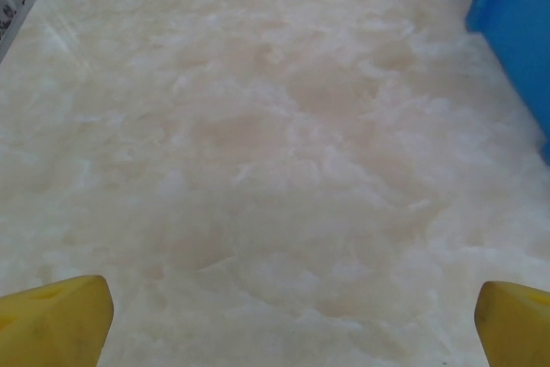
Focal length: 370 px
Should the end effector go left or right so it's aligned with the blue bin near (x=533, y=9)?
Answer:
That's right.
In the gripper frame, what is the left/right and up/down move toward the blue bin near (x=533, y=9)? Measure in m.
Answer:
It's 0.161 meters right and 0.057 meters up.
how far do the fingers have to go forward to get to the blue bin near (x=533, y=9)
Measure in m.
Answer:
0.198 meters along the approach axis.
